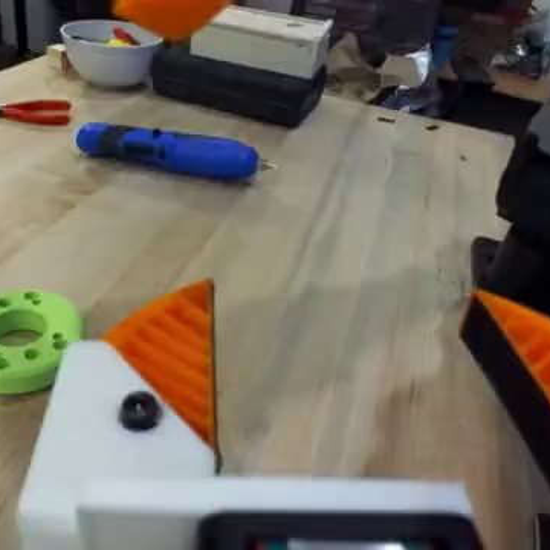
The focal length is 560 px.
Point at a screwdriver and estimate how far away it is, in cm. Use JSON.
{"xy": [211, 158], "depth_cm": 60.4}
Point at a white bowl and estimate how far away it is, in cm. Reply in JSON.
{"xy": [110, 66], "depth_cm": 79.7}
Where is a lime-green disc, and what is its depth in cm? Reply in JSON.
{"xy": [16, 329], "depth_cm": 39.4}
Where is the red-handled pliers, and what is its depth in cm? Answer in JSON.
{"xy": [28, 112], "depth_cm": 72.3}
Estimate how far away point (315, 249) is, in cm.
53.3
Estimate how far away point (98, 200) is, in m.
0.56
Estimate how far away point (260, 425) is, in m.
0.35
